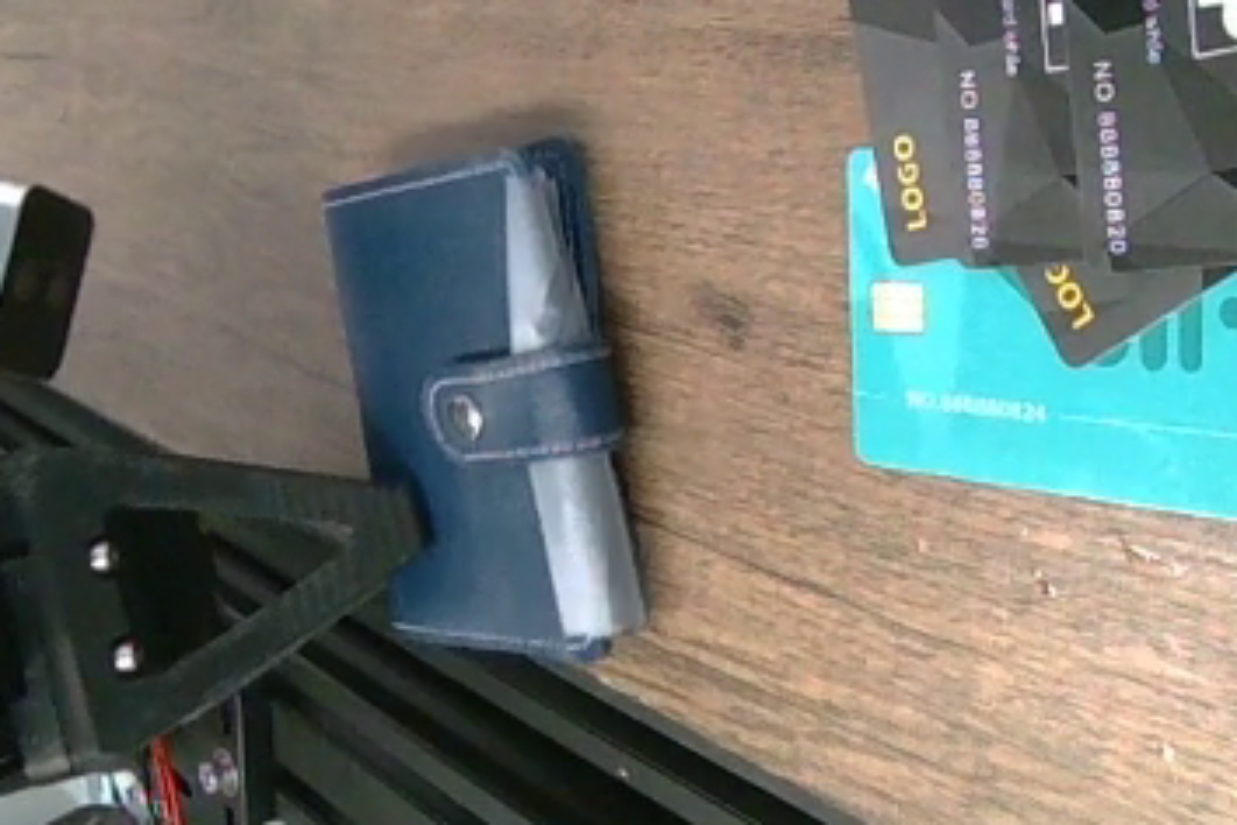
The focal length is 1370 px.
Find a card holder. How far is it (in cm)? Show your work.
Location: (466, 267)
Edge pixels: (450, 165), (531, 651)
Apparent span = √((531 - 450)² + (651 - 165)²) = 493 px
True span ≈ 10.2 cm
Distance from the camera = focal length × true span / apparent span = 1370 × 10.2 / 493 = 28.3 cm
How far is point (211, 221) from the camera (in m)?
0.398
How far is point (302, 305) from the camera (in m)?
0.367
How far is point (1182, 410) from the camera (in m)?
0.195
